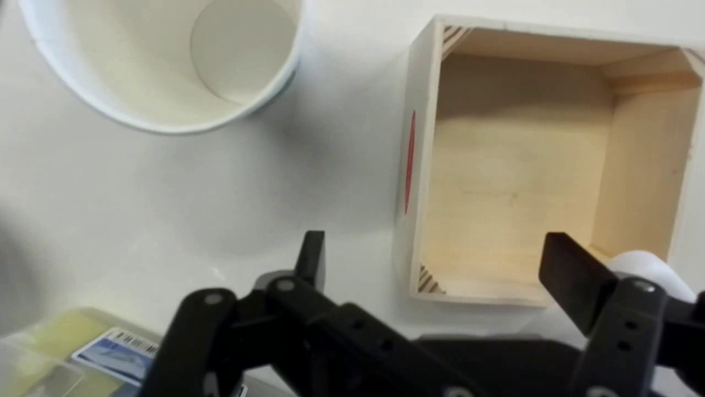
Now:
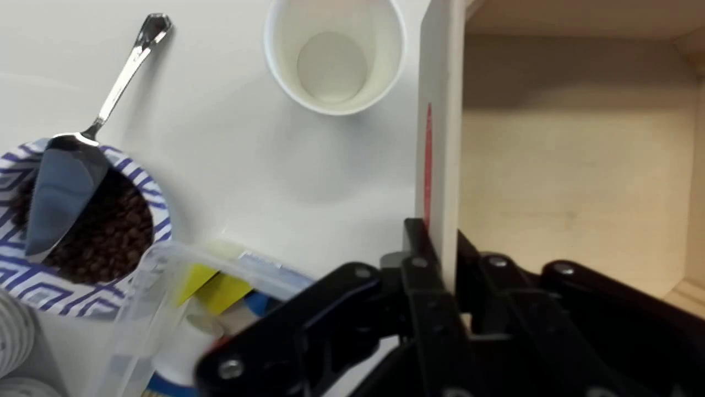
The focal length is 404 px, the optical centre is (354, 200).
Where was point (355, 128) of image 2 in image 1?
[285, 144]
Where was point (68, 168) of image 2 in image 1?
out of view
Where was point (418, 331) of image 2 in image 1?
on the gripper
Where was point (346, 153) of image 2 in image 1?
[271, 182]
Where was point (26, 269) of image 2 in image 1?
out of view
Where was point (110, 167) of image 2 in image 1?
out of view
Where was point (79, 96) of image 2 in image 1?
out of view
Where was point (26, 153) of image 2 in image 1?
out of view
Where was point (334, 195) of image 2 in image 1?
[253, 245]
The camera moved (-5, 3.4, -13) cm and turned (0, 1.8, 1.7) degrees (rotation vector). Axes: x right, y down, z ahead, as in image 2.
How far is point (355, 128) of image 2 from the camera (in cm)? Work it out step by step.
In image 1: (285, 144)
Lens distortion: small
Without the rotation = (285, 144) rotated by (0, -1.8, -1.7) degrees = (270, 146)
Parallax in x = 270 − 355 = -85 px
Pixels from centre = 270 − 354 = -84 px
Depth = (focal length × move right − pixels from centre × move ahead) / parallax = (404 × (-5) − (-84) × (-13)) / (-85) = (-2020 − 1092) / (-85) = -3112 / (-85) = 36.6 cm
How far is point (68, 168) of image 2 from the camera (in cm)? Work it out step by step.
In image 1: out of view, so can't triangulate
Depth by eye ≈ 31.6 cm
